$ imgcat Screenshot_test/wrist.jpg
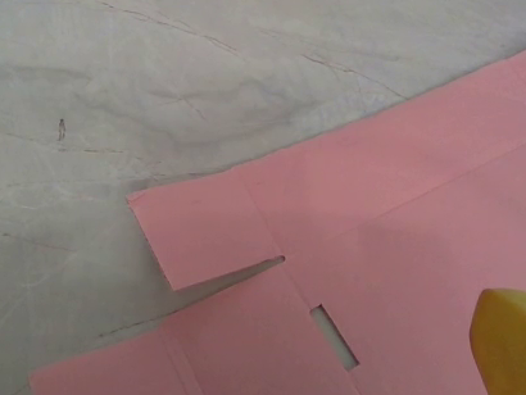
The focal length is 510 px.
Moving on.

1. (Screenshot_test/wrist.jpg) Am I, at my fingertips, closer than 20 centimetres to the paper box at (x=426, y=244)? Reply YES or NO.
YES.
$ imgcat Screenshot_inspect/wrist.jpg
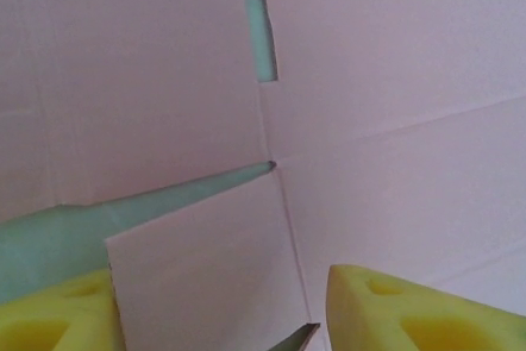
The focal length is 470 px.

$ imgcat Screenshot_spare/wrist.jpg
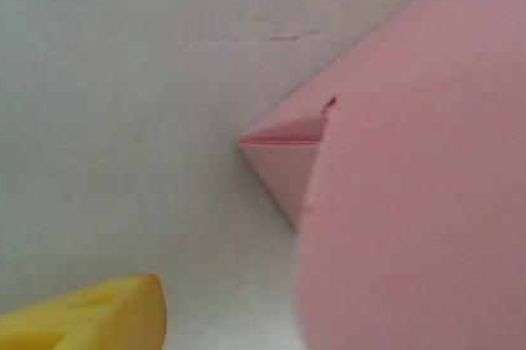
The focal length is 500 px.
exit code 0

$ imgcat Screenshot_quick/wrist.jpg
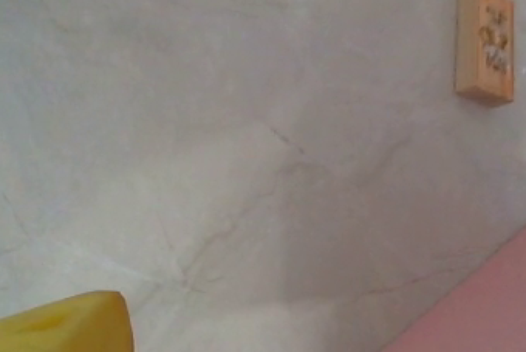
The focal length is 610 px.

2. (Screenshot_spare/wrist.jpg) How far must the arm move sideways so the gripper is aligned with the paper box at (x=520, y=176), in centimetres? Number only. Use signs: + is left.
-2.5
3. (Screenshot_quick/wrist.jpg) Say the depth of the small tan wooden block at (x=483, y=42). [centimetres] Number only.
31.2
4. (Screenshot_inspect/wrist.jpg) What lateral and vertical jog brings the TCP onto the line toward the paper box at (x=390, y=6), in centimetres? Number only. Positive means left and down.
(-4.0, -4.6)
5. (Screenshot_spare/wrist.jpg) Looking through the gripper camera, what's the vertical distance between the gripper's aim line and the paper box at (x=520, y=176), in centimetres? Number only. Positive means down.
-3.7
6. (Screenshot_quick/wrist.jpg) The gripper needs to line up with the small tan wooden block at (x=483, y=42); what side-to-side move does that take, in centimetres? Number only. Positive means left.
-7.8
